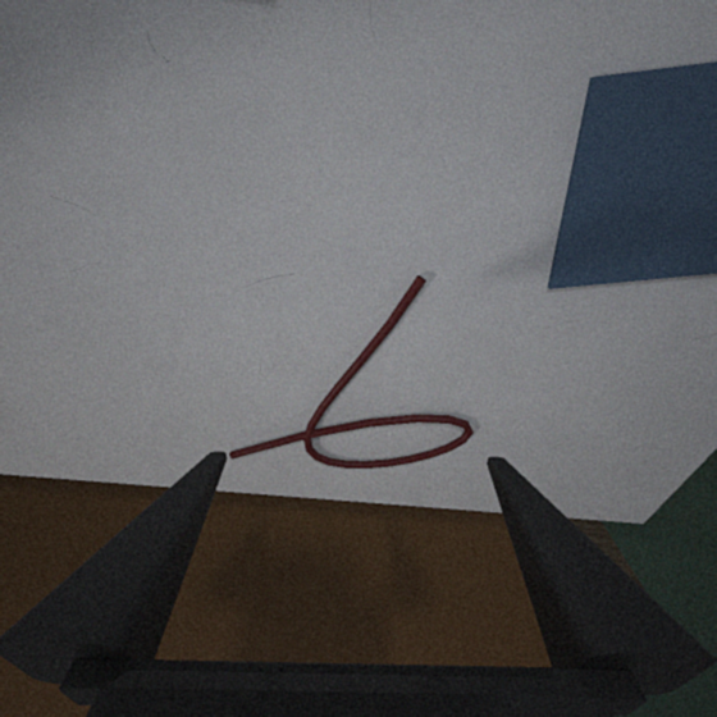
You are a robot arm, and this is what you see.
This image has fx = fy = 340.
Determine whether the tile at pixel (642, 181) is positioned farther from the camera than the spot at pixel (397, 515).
no
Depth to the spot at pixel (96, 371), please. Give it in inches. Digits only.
10.0
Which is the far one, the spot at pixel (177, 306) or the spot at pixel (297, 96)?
spot at pixel (177, 306)
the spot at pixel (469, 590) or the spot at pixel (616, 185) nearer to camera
spot at pixel (616, 185)
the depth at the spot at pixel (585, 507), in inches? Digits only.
13.5
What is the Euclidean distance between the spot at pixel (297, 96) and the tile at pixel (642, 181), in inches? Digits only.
7.3
